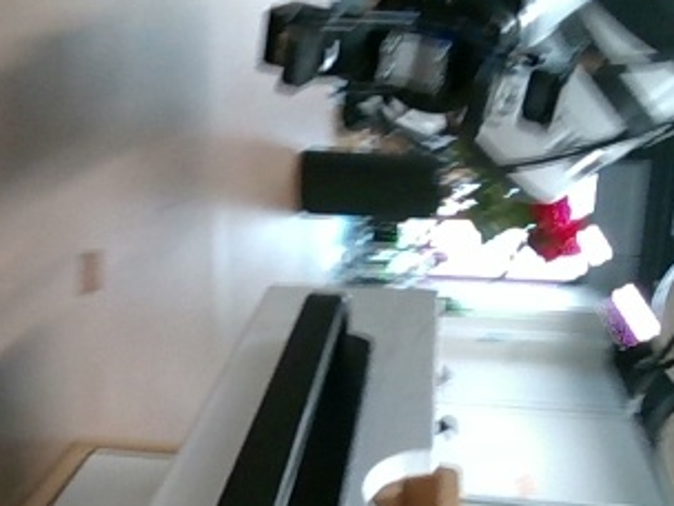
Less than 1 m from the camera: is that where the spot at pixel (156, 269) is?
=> yes
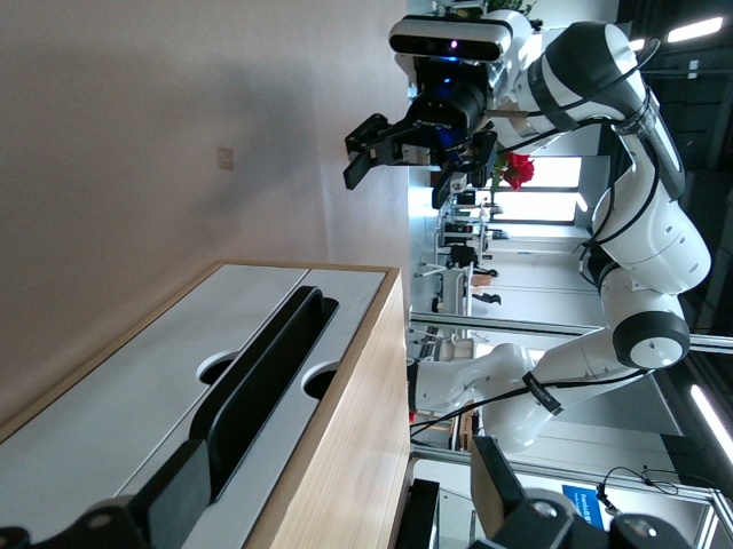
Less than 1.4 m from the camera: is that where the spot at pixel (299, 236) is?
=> yes
